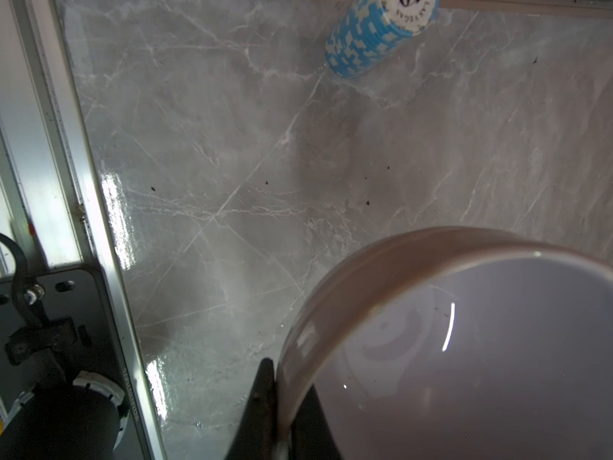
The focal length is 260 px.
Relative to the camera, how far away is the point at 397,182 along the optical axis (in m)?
0.242

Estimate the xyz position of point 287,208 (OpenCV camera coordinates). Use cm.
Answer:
(-1.6, -1.6, 20.7)

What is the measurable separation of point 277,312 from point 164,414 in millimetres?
117

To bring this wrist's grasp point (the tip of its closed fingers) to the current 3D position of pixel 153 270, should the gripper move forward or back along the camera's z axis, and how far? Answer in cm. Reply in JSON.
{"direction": "forward", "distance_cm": 8.3}

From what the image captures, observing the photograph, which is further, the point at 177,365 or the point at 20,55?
the point at 177,365

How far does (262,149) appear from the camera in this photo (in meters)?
0.191

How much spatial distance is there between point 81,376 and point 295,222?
7.24 inches

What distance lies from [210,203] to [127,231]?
5.8cm

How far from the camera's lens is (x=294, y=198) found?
20.8cm

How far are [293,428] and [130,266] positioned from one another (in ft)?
0.529

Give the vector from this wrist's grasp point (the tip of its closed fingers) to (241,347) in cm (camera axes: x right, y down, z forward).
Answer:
(-4.8, 4.4, 11.9)

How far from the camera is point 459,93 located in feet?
0.820

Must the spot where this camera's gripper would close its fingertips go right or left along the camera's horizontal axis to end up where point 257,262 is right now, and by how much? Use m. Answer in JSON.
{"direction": "left", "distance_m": 0.033}

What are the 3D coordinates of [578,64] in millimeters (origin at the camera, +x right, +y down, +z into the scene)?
(292, -167, 302)

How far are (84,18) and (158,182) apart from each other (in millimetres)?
95

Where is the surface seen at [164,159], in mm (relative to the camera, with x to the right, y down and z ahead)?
(-97, -45, 168)

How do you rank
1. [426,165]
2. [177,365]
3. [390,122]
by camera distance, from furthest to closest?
[426,165], [390,122], [177,365]

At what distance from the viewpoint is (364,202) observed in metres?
0.233

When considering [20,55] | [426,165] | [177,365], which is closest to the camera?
[20,55]

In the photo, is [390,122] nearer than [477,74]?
Yes

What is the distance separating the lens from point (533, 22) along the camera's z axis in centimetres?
26.7

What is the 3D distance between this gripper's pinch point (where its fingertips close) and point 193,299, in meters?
0.126

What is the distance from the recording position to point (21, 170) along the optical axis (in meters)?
0.140

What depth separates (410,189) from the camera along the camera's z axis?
24.9cm

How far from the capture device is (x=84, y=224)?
0.157 meters

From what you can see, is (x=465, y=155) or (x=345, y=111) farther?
(x=465, y=155)

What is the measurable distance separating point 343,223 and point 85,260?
19.3 cm
